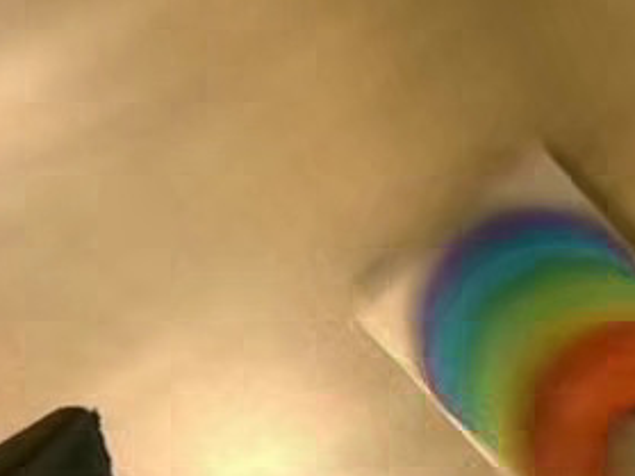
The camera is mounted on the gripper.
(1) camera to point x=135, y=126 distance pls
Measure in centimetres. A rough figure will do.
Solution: Close to 32 cm.
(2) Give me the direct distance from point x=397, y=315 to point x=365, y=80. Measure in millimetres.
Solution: Straight line: 83 mm.
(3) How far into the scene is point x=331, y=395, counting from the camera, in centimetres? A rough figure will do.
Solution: Somewhere near 33 cm.
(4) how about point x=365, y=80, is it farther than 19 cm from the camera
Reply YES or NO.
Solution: YES
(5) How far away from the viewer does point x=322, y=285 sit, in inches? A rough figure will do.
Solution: Approximately 13 in.
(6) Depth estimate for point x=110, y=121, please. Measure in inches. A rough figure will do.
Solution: About 13 in.
